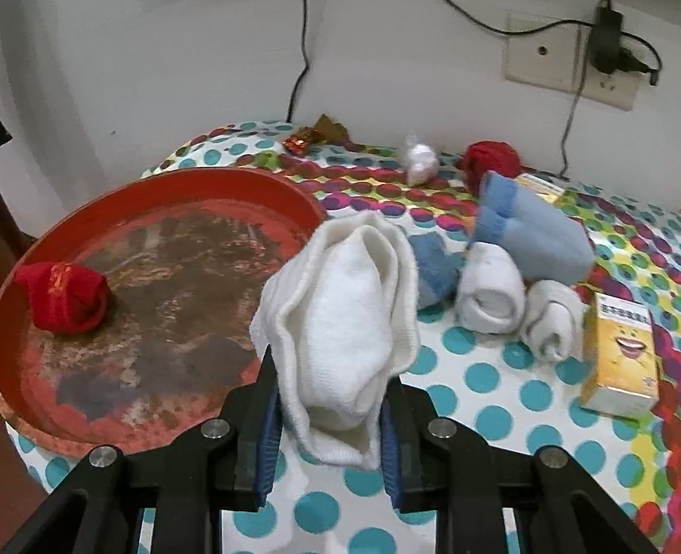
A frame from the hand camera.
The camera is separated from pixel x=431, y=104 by 0.431 m.
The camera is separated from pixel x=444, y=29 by 0.358 m.
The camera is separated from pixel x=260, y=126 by 0.501 m.
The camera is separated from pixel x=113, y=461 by 0.063 m.
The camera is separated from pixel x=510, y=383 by 0.226 m.
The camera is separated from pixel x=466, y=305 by 0.240 m.
